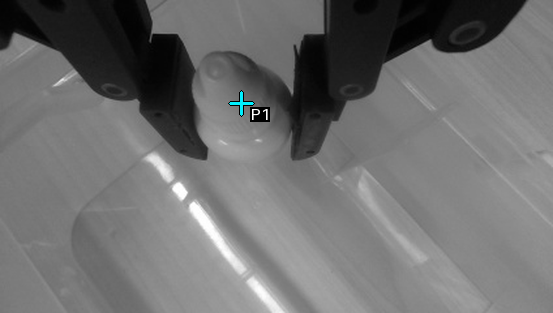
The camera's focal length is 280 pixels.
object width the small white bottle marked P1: 2.8 cm
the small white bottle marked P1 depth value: 7.4 cm
